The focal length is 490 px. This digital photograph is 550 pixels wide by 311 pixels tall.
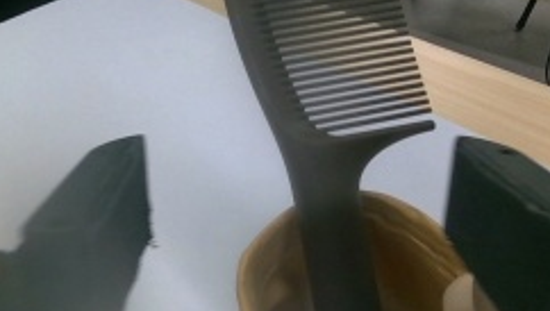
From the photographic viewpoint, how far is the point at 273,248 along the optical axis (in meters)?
0.14

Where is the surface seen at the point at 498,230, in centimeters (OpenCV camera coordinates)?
(3.8, 1.3, 8.6)

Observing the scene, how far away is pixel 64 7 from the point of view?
0.43 meters

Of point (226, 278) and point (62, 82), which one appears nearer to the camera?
point (226, 278)

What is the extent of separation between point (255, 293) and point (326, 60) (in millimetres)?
67

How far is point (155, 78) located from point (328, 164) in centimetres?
25.9

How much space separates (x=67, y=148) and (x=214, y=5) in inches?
8.82

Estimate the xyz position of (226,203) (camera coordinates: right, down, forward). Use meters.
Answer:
(-0.025, 0.024, 0.252)

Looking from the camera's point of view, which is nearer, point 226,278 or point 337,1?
point 337,1

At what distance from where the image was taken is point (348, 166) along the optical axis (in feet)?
0.35

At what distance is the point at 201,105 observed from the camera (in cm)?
31.3

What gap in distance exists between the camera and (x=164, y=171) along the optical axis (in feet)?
0.89

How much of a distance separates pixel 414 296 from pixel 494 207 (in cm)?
8.2

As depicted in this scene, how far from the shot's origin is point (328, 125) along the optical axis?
4.14 inches

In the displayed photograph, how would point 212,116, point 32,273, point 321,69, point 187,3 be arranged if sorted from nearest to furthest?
1. point 32,273
2. point 321,69
3. point 212,116
4. point 187,3

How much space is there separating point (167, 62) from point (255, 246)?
0.808 ft

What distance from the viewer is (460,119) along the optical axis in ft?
1.05

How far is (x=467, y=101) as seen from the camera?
1.103 feet

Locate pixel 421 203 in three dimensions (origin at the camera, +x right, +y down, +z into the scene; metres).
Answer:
(0.072, 0.023, 0.246)

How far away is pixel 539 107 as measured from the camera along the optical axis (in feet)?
1.07

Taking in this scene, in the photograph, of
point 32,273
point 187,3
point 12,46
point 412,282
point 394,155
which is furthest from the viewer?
point 187,3

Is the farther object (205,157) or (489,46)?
(489,46)
